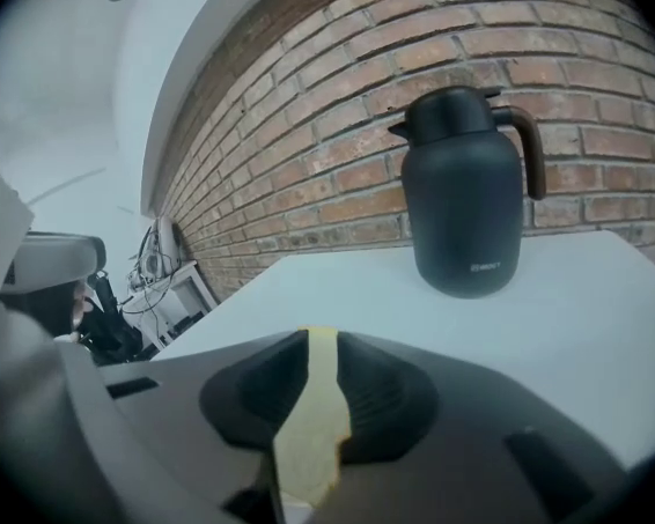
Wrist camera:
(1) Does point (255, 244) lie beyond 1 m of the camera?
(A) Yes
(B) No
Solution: B
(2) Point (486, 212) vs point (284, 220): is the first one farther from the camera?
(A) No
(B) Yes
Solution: A
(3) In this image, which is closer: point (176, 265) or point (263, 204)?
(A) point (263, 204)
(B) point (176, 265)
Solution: A
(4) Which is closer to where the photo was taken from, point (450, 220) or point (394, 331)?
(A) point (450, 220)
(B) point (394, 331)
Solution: A
